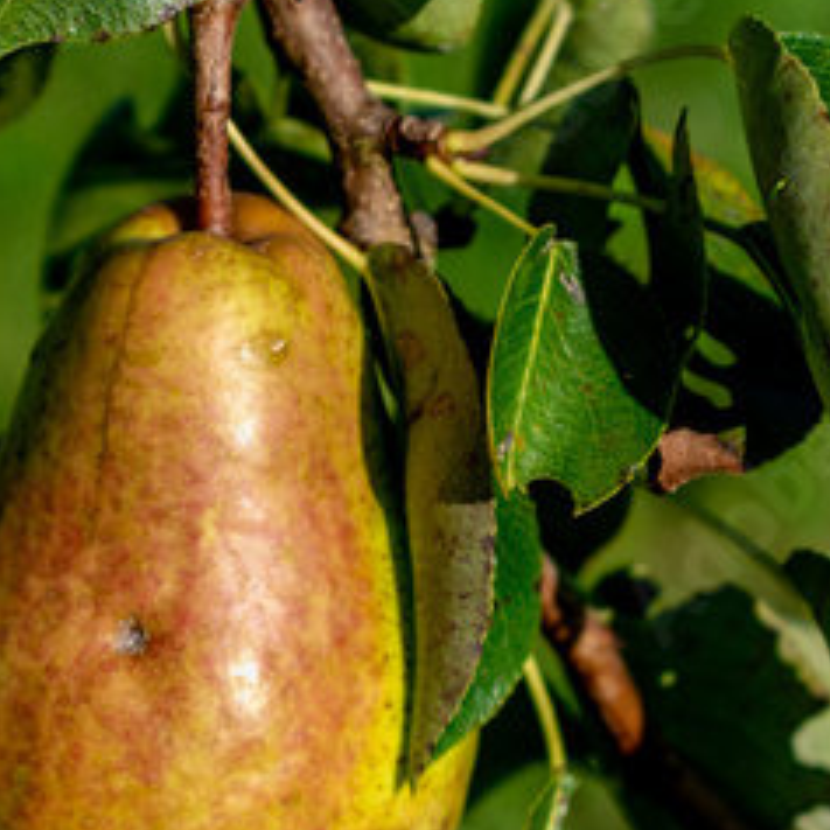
distant one of the ripe pear seen at (166, 660), the twig seen at (674, 772)	twig
